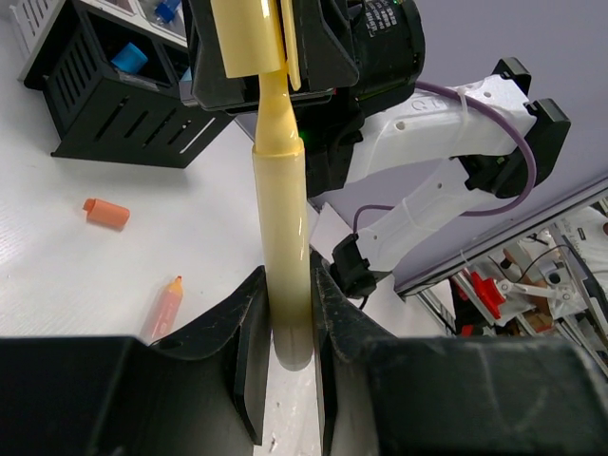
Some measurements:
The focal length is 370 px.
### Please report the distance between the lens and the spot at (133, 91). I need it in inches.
Approx. 14.9in

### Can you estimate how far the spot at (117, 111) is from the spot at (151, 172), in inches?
Approx. 5.0in

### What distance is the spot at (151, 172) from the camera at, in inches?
Approx. 20.1in

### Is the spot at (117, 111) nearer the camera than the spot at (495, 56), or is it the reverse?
The spot at (117, 111)

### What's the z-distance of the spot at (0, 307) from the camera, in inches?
Approx. 11.9in

